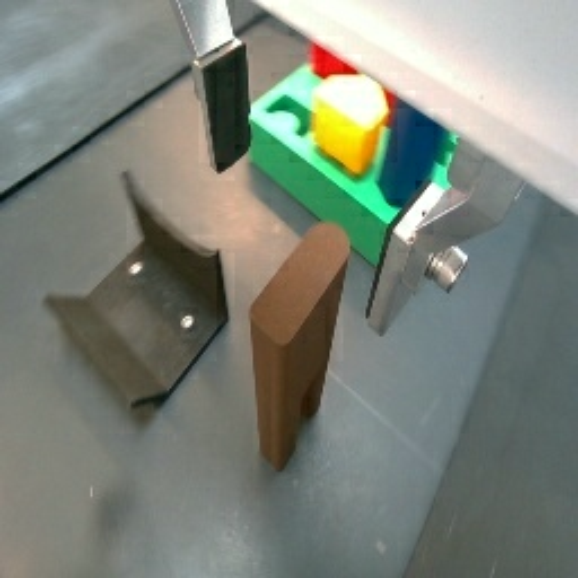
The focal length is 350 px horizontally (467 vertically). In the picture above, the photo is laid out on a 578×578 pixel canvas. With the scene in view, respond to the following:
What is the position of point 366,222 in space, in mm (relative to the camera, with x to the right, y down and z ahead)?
(84, -49, 348)

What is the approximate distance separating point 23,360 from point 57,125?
0.238 meters

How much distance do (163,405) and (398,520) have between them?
200mm

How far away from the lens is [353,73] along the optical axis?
0.415 metres

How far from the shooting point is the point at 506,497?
0.754 feet

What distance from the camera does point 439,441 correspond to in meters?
0.289

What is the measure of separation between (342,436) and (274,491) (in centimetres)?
6.4

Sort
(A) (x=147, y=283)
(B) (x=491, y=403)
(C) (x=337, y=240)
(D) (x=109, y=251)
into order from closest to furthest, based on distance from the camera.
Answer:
1. (C) (x=337, y=240)
2. (B) (x=491, y=403)
3. (A) (x=147, y=283)
4. (D) (x=109, y=251)

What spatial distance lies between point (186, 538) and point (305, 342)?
16.2cm

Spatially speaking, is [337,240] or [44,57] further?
[44,57]

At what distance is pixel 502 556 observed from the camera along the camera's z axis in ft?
0.689

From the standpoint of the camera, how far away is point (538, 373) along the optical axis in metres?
0.274

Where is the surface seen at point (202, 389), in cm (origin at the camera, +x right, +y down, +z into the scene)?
(-7.0, 6.6, 30.7)

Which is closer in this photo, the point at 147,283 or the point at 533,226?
the point at 147,283

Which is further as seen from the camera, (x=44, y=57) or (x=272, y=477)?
(x=44, y=57)

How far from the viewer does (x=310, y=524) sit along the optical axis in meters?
0.261

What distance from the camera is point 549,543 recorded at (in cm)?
20.0

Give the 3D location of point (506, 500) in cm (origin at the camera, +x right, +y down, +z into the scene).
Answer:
(14.8, 10.4, 22.9)

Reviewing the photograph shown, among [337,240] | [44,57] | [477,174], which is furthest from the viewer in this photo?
[44,57]

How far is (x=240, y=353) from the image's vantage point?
1.062 ft

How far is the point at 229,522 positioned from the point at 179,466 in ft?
0.171

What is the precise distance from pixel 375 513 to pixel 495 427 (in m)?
0.104

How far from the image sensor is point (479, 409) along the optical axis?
0.287m
